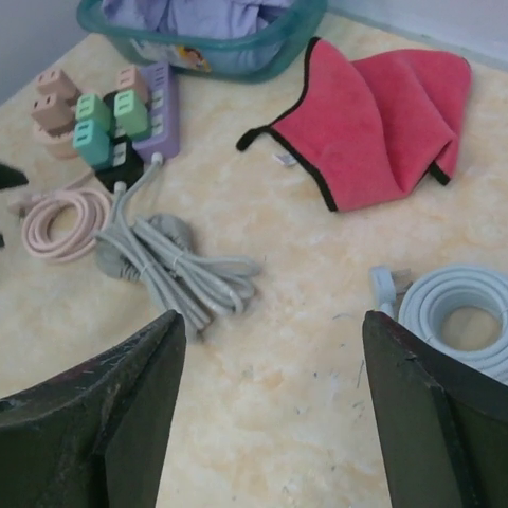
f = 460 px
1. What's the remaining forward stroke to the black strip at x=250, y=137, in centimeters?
39.0
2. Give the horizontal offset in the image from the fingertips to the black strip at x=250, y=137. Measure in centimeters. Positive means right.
-4.2
